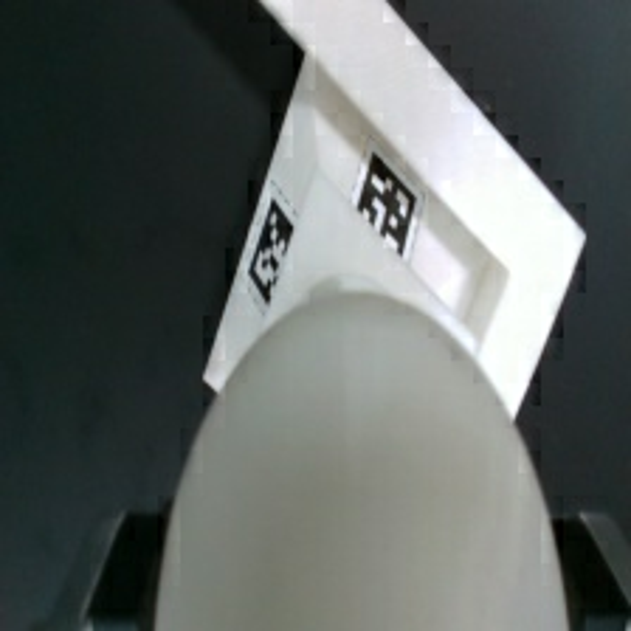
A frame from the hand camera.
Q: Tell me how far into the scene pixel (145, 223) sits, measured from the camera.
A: 18.7 centimeters
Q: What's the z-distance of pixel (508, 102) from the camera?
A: 18.1 centimeters
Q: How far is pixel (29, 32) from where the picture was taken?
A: 17.7 centimeters
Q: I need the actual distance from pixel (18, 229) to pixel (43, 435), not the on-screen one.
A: 5.2 centimeters
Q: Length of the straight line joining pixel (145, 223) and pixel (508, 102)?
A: 15.2 centimeters
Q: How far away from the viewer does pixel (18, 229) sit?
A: 18.8 centimeters
